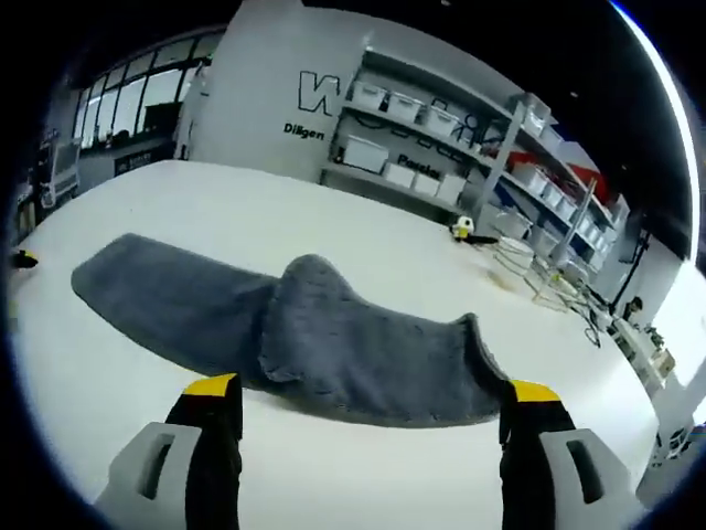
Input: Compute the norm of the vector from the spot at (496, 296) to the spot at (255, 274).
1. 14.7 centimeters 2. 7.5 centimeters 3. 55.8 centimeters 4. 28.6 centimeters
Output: 3.
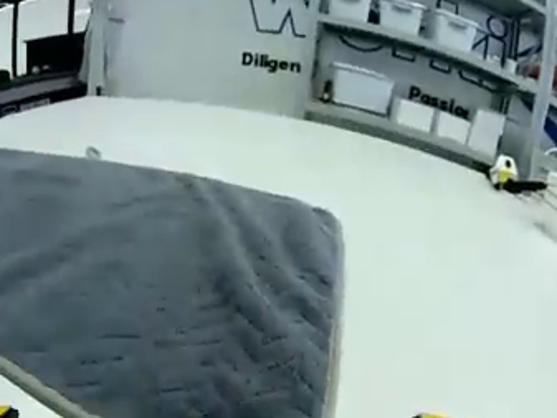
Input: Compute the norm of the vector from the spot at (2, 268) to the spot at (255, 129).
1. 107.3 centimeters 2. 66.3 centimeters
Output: 2.
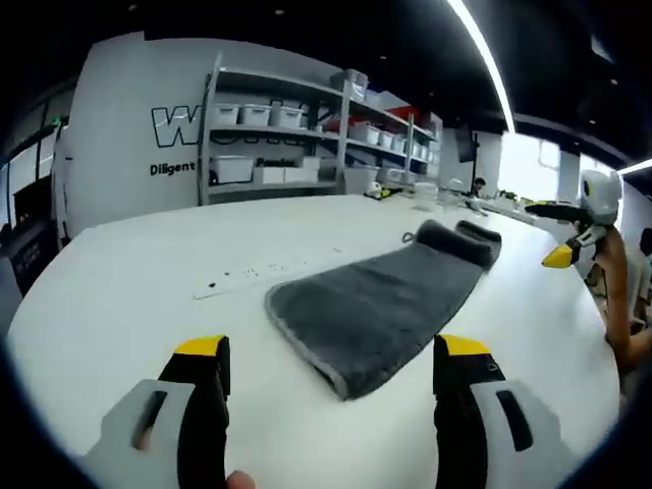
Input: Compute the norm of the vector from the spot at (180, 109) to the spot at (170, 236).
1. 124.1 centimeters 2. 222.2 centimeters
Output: 2.
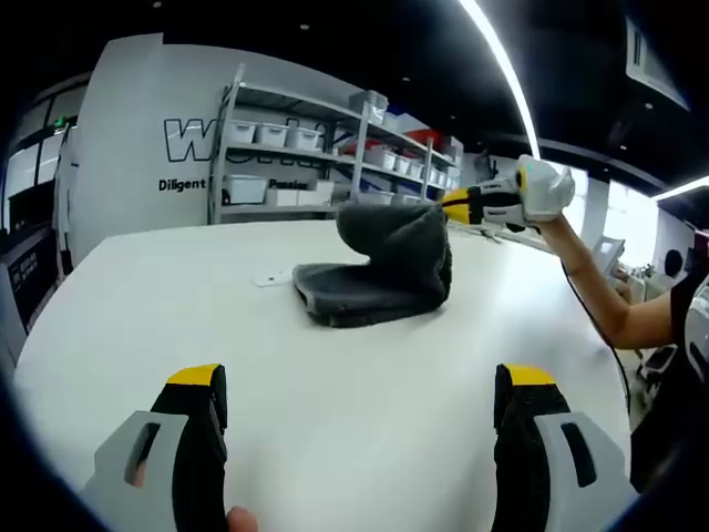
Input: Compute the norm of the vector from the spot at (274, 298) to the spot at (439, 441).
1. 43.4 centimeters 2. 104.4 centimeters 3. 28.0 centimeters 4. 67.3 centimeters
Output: 3.
